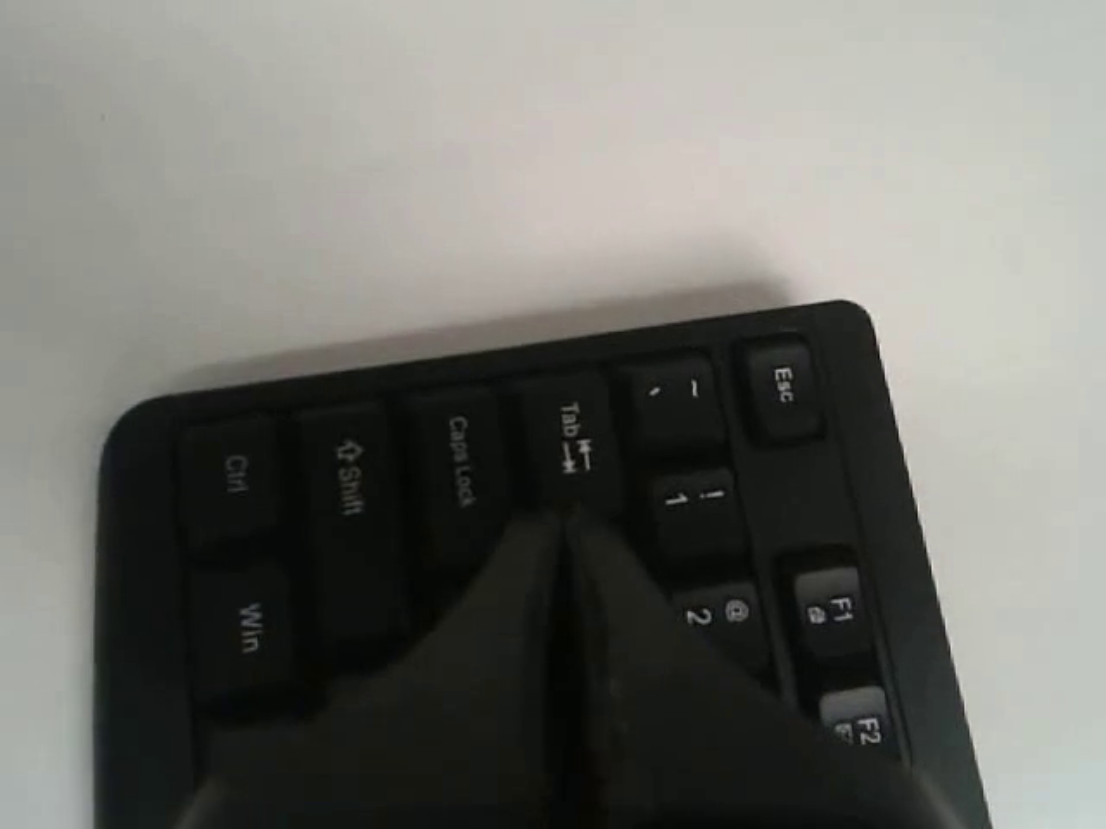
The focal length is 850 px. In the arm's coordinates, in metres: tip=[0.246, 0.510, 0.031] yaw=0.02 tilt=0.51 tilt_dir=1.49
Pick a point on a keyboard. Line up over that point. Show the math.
Keyboard: pixel (298, 525)
Going straight down, the gripper lands at: (543, 591)
Error right in the picture ≈ -0.042 m
Error up in the picture ≈ 0.012 m
Picture right, in the arm's axes = (cos(yaw), sin(yaw)) = (cos(0.02), sin(0.02)) = (1.000, 0.020)
Picture up, in the arm's axes = (-sin(yaw), cos(yaw)) = (-0.020, 1.000)
Move = error right × picture right + error up × picture up = -0.042 × (1.000, 0.020) + 0.012 × (-0.020, 1.000) = (-0.042, 0.011) m
New position = tip + move = (0.246, 0.510) + (-0.042, 0.011) = (0.204, 0.521) m
Distance to move = √((-0.042)² + 0.011²) = 0.043 m
Lined up already (within 0.02 m)? 0.043 ≥ 0.02, so no
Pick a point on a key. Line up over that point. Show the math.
Key: pixel (228, 458)
Going straight down, the gripper lands at: (543, 591)
Error right in the picture ≈ -0.055 m
Error up in the picture ≈ 0.022 m
Picture right, in the arm's axes = (cos(yaw), sin(yaw)) = (cos(0.02), sin(0.02)) = (1.000, 0.020)
Picture up, in the arm's axes = (-sin(yaw), cos(yaw)) = (-0.020, 1.000)
Move = error right × picture right + error up × picture up = -0.055 × (1.000, 0.020) + 0.022 × (-0.020, 1.000) = (-0.055, 0.021) m
New position = tip + move = (0.246, 0.510) + (-0.055, 0.021) = (0.191, 0.531) m
Distance to move = √((-0.055)² + 0.021²) = 0.059 m
Lined up already (within 0.02 m)? 0.059 ≥ 0.02, so no
